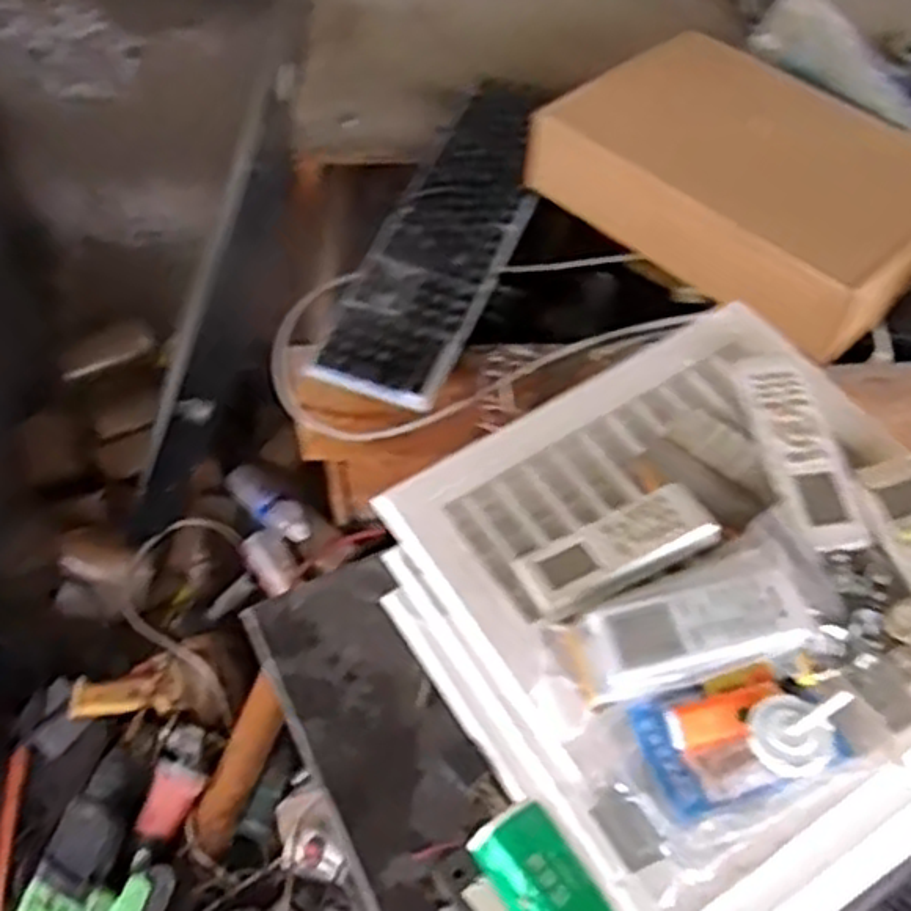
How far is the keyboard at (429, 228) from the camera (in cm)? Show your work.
Edge pixels: (525, 87), (363, 396)
True span parallel to the image plane ≈ 35.4 cm
Span in the image = sqrt((525 - 363)^2 + (396 - 87)^2) = 349 px
Focal length ≈ 970 px
Distance = focal length * true span / span in the image = 970 * 35.4 / 349 = 98.4 cm
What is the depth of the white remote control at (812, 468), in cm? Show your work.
Edge pixels: (763, 358), (840, 550)
True span parallel to the image plane ≈ 14.1 cm
Span in the image = sqrt((840 - 763)^2 + (550 - 358)^2) = 207 px
Distance = focal length * true span / span in the image = 970 * 14.1 / 207 = 66.1 cm
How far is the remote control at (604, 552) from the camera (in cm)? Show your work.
Edge pixels: (529, 597), (706, 509)
True span parallel to the image plane ≈ 12.4 cm
Span in the image = sqrt((706 - 529)^2 + (597 - 509)^2) = 198 px
Distance = focal length * true span / span in the image = 970 * 12.4 / 198 = 60.7 cm
